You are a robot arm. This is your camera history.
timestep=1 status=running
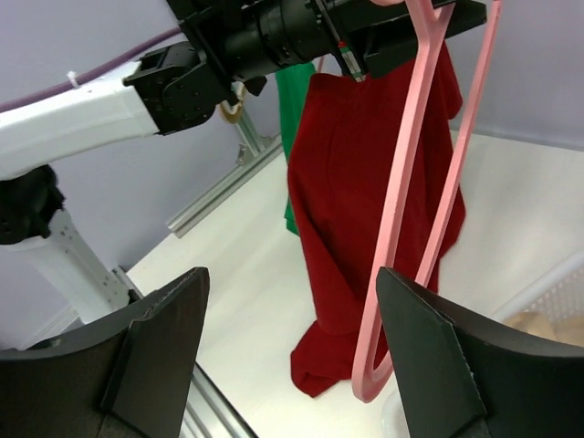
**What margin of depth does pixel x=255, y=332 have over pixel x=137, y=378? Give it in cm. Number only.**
52.1

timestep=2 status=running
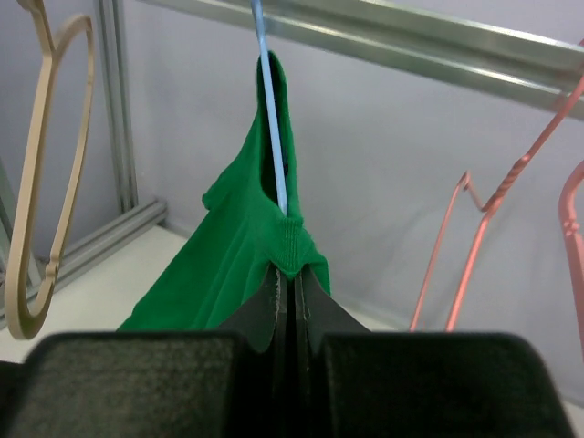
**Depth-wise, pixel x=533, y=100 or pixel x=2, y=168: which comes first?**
pixel x=533, y=100

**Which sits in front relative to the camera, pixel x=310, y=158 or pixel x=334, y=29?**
pixel x=334, y=29

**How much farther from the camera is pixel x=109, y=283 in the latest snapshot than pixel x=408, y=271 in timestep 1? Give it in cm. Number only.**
16.1

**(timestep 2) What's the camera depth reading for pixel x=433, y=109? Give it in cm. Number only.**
49.2

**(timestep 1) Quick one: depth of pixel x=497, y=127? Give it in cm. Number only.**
72.8

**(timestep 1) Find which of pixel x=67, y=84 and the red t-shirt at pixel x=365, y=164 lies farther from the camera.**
red t-shirt at pixel x=365, y=164

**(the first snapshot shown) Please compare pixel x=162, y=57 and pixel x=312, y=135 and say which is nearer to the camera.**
pixel x=162, y=57

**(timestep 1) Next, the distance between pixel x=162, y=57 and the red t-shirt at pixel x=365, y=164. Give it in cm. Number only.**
22.7

